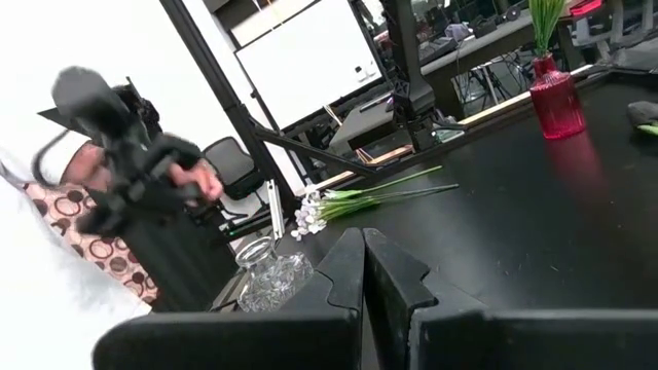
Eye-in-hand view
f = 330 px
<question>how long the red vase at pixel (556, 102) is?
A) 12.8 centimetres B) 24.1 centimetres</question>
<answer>A</answer>
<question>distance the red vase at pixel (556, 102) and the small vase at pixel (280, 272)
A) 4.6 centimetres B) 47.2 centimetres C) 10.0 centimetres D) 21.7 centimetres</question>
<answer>B</answer>
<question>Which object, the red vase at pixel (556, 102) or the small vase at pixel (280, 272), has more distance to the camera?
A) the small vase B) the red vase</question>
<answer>B</answer>
